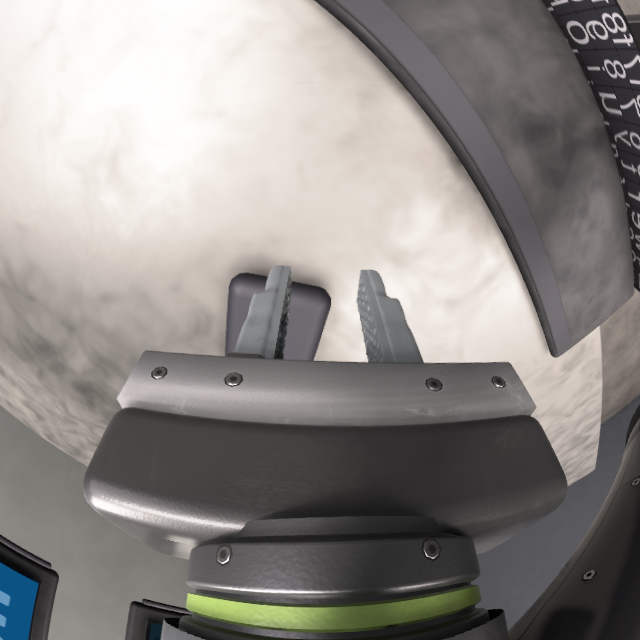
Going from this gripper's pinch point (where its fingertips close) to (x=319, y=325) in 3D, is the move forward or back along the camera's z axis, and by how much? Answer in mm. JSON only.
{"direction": "forward", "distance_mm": 98}

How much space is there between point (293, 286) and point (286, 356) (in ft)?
0.231

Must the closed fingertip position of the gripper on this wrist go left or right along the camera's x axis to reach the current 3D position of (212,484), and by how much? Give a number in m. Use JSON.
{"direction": "left", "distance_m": 0.022}

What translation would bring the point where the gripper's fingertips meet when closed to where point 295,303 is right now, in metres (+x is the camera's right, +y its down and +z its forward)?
(-0.023, 0.006, 0.083)

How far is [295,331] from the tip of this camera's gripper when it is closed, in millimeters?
106

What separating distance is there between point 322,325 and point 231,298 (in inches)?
3.22

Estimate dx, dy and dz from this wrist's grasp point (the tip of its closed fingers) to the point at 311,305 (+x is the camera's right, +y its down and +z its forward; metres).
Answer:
(-0.010, 0.008, 0.085)

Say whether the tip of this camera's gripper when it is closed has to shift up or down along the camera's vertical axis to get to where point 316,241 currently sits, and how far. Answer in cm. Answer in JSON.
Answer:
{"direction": "up", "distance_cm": 4.4}

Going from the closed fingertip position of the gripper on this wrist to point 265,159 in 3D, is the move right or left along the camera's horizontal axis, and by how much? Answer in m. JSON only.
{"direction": "left", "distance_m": 0.043}

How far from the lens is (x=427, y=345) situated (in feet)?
1.020

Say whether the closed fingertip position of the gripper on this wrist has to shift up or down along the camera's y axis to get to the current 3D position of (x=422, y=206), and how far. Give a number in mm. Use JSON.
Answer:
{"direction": "up", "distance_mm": 71}

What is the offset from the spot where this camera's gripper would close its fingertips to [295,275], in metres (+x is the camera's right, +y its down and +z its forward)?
(-0.024, -0.019, 0.098)

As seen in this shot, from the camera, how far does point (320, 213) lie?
0.745 ft

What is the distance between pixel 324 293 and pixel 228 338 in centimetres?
9.9

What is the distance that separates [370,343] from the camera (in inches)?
4.90

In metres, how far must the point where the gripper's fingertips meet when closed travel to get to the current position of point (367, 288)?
0.030

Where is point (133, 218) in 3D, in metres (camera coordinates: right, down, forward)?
(-0.164, -0.089, 0.222)

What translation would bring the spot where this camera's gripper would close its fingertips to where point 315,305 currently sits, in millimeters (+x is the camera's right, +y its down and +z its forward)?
(-6, 8, 85)

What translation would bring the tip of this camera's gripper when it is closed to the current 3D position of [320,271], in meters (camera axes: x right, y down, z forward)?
(-0.002, -0.022, 0.096)

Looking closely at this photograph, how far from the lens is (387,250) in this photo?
24.6 cm
